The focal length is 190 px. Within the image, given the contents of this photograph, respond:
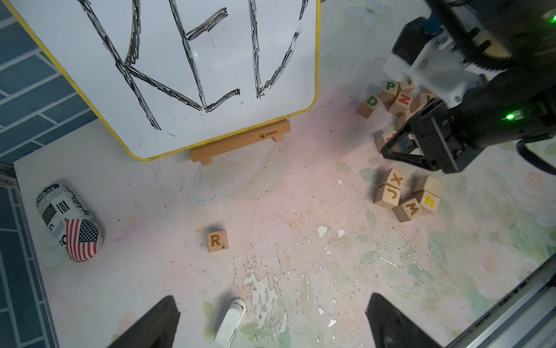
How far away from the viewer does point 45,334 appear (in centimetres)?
33.7

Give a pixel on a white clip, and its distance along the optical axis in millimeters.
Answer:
(230, 322), 297 millimeters

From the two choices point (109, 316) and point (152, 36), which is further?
point (109, 316)

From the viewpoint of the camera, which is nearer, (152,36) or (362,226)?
(152,36)

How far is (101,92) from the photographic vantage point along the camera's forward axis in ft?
0.882

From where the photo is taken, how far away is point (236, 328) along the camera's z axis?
1.007ft

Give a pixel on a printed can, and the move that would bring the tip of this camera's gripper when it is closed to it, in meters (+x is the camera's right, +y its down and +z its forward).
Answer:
[69,223], offset (-0.358, 0.010, 0.249)

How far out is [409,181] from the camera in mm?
384

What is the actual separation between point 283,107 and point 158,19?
8.03 inches

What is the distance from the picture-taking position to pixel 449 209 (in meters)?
0.370

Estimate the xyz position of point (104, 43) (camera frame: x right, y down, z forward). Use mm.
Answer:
(-203, -163, 237)

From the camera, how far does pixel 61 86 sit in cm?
36.6

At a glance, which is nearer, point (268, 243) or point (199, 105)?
point (199, 105)

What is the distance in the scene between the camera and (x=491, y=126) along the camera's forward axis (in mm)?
170

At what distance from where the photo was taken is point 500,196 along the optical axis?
37.6 cm

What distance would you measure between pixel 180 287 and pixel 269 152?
0.286 meters

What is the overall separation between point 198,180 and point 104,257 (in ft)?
0.701

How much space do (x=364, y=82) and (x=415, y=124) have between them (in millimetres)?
277

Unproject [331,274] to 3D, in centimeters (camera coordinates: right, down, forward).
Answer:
(10.5, 14.5, 34.4)
